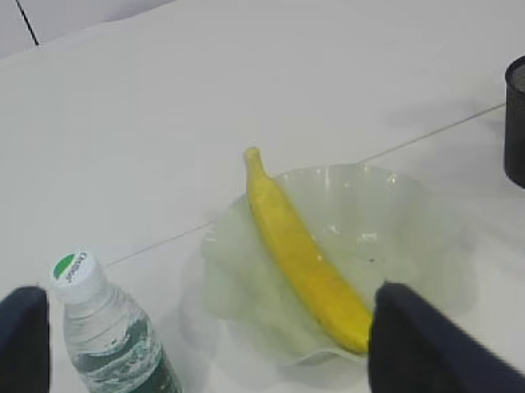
closest to end effector among the banana seen at (323, 290) and the bottle seen at (119, 360): the bottle
